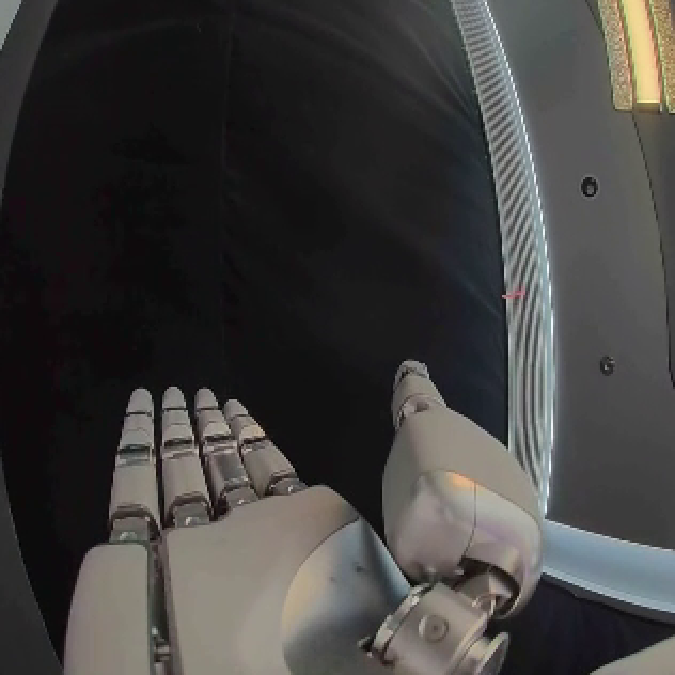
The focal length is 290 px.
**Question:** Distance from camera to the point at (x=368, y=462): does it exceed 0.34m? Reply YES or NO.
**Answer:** YES.

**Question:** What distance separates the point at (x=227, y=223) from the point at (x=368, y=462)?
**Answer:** 0.64m.

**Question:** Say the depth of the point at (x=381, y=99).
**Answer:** 0.92m.

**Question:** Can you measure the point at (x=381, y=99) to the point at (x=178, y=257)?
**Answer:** 0.85m.

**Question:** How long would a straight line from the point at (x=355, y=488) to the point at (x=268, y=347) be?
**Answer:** 0.41m.

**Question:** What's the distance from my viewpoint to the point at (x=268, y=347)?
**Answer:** 0.67m.

